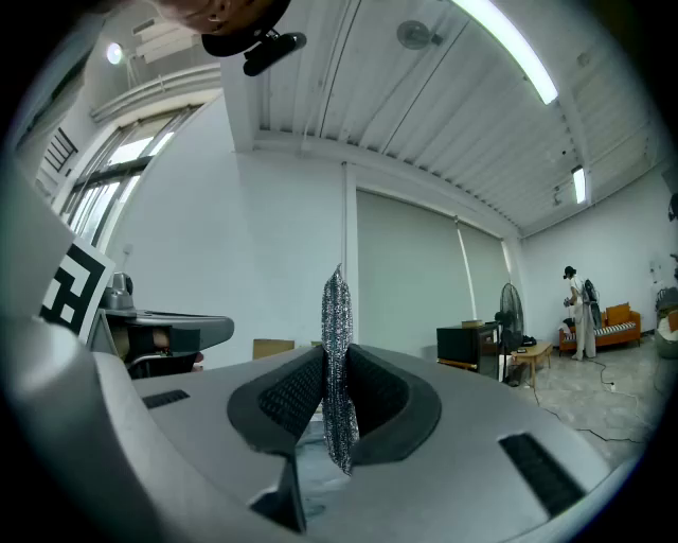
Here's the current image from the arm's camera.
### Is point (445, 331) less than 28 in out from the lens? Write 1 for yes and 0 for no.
0

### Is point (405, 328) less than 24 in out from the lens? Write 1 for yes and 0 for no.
0

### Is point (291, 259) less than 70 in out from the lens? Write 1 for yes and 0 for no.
1

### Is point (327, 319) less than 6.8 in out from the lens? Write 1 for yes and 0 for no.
1

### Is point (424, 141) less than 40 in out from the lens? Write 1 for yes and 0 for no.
0

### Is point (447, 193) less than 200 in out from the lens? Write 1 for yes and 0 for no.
1

